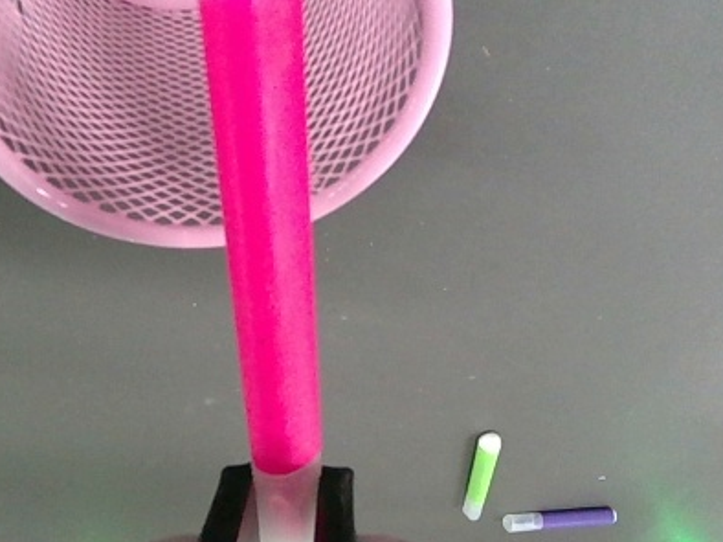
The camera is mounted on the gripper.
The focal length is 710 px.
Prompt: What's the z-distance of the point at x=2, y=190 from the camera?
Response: About 9.8 in

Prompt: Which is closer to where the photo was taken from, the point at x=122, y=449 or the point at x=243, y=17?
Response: The point at x=243, y=17

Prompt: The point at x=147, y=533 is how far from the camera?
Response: About 19.4 in

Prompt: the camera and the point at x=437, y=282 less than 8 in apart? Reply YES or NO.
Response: NO

